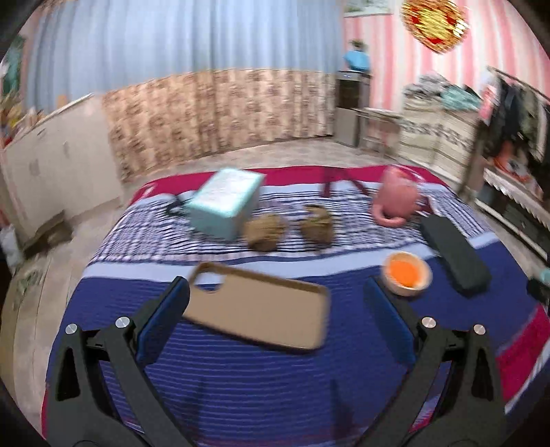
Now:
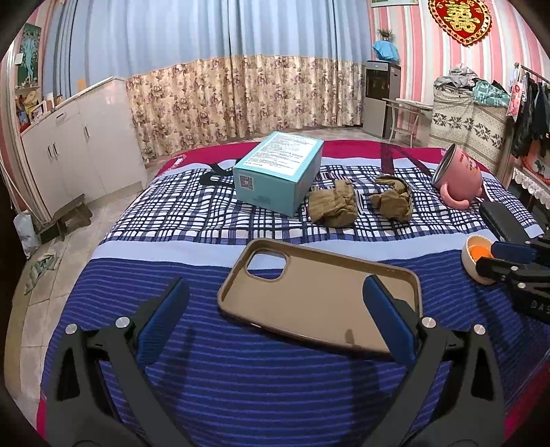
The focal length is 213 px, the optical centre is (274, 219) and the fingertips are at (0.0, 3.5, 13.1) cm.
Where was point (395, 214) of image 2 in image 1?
[317, 238]
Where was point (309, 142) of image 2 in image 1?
[251, 177]
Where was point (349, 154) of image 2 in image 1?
[292, 181]
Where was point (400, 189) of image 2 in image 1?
[321, 216]
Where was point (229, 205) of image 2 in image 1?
[185, 234]
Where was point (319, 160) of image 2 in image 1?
[259, 193]
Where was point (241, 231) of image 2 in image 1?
[193, 255]
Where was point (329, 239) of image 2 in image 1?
[257, 261]
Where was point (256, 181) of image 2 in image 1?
[205, 215]
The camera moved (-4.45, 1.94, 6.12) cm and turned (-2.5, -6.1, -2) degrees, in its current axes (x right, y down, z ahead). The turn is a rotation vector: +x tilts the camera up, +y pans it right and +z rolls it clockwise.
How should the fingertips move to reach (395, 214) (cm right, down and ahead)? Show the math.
Same point in image 1: (317, 238)
Lens distortion: too large to triangulate
Depth ≈ 19.3 cm
Right of the camera ≈ 12.4 cm
Down from the camera ≈ -0.5 cm
From the fingertips = (right, down, depth) − fingertips = (12.4, -0.5, 19.3) − (0.0, 3.5, 13.1) = (12.4, -4.0, 6.2) cm
Is that point where the fingertips would close? no
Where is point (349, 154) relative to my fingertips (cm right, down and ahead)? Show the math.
Same point in image 1: (292, 181)
Lens distortion: too large to triangulate
Depth ≈ 32.1 cm
Right of the camera ≈ 12.2 cm
Down from the camera ≈ -10.5 cm
From the fingertips = (right, down, depth) − fingertips = (12.2, -10.5, 32.1) − (0.0, 3.5, 13.1) = (12.2, -14.0, 19.0) cm
Is that point where the fingertips would close? no
